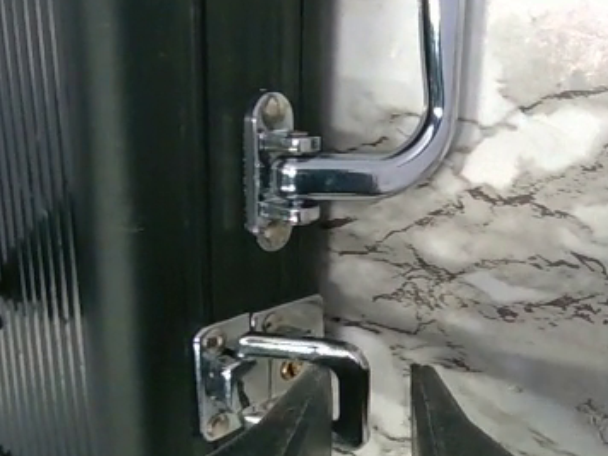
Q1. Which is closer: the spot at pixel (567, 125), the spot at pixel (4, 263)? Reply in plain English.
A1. Looks like the spot at pixel (567, 125).

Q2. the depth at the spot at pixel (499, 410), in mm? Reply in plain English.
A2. 154 millimetres or so.

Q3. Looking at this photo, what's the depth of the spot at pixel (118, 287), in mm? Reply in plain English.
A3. The spot at pixel (118, 287) sits about 143 millimetres away.

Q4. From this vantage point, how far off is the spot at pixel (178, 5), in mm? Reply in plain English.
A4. 138 millimetres or so.

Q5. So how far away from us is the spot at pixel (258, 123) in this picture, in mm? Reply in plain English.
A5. About 150 millimetres.

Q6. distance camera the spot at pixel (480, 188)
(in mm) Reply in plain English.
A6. 151 millimetres or so.

